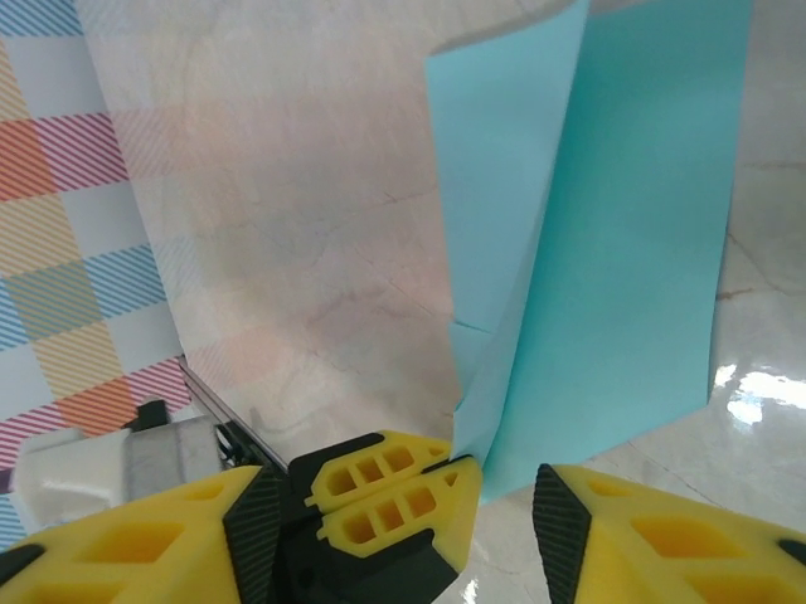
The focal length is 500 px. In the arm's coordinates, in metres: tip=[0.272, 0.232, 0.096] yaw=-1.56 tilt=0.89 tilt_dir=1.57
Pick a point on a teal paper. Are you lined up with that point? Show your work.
Teal paper: at (613, 342)
Where the gripper would land if it went straight down: (636, 340)
Error right in the image ~ -0.006 m
Error up in the image ~ -0.004 m
Image right, in the arm's axes = (cos(yaw), sin(yaw)) = (cos(-1.56), sin(-1.56)) = (0.011, -1.000)
Image up, in the arm's axes = (-sin(yaw), cos(yaw)) = (1.000, 0.011)
Move = error right * image right + error up * image up = -0.006 * (0.011, -1.000) + (-0.004) * (1.000, 0.011) = (-0.004, 0.006) m
Target = tip + move = (0.272, 0.232) + (-0.004, 0.006) = (0.268, 0.238) m
Length of the move = sqrt((-0.004)**2 + 0.006**2) = 0.007 m
Lined up (within 0.02 m)? 0.007 < 0.02, so yes
